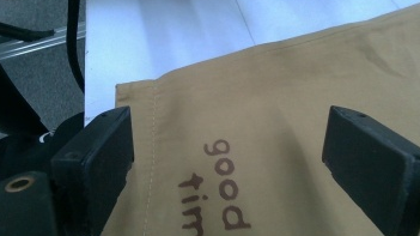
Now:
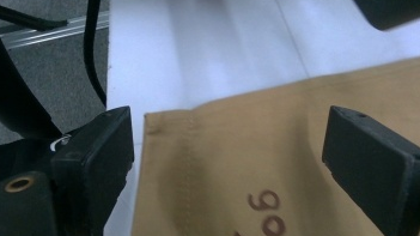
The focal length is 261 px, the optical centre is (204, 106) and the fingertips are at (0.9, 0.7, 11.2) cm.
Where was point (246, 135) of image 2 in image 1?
[202, 96]
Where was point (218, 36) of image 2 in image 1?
[180, 18]
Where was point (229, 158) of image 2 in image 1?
[187, 116]
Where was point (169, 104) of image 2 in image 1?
[137, 76]
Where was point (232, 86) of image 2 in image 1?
[191, 58]
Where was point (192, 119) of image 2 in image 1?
[156, 86]
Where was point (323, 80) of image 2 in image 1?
[264, 47]
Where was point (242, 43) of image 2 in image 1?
[200, 22]
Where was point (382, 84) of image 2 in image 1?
[312, 48]
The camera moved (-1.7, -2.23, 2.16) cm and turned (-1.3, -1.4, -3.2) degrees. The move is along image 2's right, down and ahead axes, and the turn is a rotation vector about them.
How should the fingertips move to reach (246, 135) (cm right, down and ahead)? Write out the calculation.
Same point in image 1: (202, 96)
Lens distortion: small
With the camera's turn undone = (202, 96) rotated by (1.3, 1.4, 3.2) degrees = (209, 90)
Shift in y = 90 - 135 = -45 px
Pixels from centre = 90 - 106 = -16 px
Depth = (focal length · move down - pixels from centre · move ahead) / shift = (261 · (-2.23) - (-16) · 2.16) / (-45) = (-582.03 - (-34.56)) / (-45) = -547.47 / (-45) = 12.2 cm
Right of the camera = (x - centre x) · depth / focal length = (246 - 204) · 12.2 / 261 = 2.0 cm
Down from the camera = (y - centre y) · depth / focal length = (135 - 106) · 12.2 / 261 = 1.4 cm
From the fingertips = (right, down, depth) - fingertips = (2.0, 1.4, 12.2) - (0.9, 0.7, 11.2) = (1.1, 0.7, 1.0) cm
Is that point where the fingertips would close? maybe
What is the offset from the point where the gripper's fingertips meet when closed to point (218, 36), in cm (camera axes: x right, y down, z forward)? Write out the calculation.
Same point in image 1: (180, 18)
Lens distortion: small
With the camera's turn undone = (180, 18) rotated by (1.3, 1.4, 3.2) degrees = (191, 10)
Shift in x = 191 - 218 = -27 px
Pixels from centre = 191 - 204 = -13 px
Depth = (focal length · move right - pixels from centre · move ahead) / shift = (261 · (-1.7) - (-13) · 2.16) / (-27) = (-443.7 - (-28.08)) / (-27) = -415.62 / (-27) = 15.4 cm
Right of the camera = (x - centre x) · depth / focal length = (218 - 204) · 15.4 / 261 = 0.8 cm
Down from the camera = (y - centre y) · depth / focal length = (36 - 106) · 15.4 / 261 = -4.1 cm
From the fingertips = (right, down, depth) - fingertips = (0.8, -4.1, 15.4) - (0.9, 0.7, 11.2) = (-0.1, -4.8, 4.2) cm
Is that point where the fingertips would close? no
